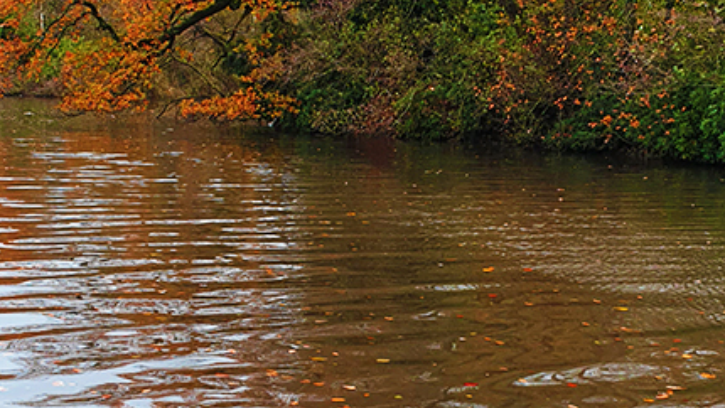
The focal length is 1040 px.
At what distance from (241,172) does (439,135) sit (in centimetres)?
888

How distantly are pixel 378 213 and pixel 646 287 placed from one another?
15.6ft

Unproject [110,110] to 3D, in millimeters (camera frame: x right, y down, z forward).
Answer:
(-6168, -2290, 25219)

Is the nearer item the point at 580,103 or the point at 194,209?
the point at 194,209

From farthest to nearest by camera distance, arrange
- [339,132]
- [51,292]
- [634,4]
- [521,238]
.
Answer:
1. [339,132]
2. [634,4]
3. [521,238]
4. [51,292]

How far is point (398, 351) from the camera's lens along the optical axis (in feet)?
21.1

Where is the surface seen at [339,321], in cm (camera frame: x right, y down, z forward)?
(-16, 80, 715)

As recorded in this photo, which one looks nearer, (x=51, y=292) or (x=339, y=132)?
(x=51, y=292)

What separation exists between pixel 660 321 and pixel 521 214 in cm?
559

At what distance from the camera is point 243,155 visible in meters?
21.6

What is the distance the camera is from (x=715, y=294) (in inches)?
326

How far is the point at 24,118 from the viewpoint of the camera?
33384 millimetres

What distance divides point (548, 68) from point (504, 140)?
2514mm

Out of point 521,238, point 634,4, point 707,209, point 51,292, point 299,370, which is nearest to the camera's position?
point 299,370

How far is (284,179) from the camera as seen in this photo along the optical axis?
16.7 m

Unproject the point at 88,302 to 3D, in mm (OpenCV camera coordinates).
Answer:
(-1988, 715, 7506)

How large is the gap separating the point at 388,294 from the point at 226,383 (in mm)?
2501

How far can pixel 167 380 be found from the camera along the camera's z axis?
5.74 metres

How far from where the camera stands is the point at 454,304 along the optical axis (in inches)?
305

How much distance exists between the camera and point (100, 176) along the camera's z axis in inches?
668

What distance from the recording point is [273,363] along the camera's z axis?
6.13 metres

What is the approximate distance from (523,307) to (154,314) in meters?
2.67
